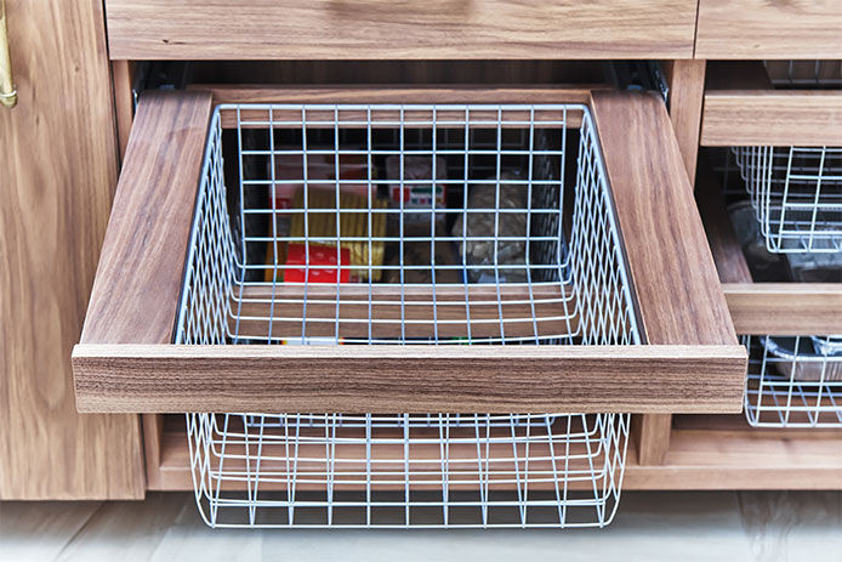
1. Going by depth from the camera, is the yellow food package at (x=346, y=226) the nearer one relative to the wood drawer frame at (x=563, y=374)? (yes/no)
no
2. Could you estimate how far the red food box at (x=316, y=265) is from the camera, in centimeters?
183.6
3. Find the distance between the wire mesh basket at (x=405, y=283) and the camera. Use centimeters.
187.7
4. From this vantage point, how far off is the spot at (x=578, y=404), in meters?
1.385
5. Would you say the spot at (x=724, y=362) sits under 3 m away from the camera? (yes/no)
yes
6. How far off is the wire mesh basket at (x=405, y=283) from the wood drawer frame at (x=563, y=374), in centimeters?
52.4
